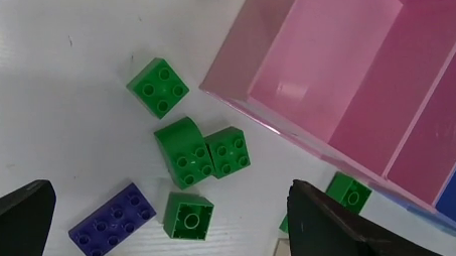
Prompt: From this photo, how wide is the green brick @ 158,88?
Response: Approximately 3.4 centimeters.

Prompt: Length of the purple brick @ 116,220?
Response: Approximately 6.1 centimeters.

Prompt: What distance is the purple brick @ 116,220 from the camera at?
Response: Approximately 30.5 centimeters.

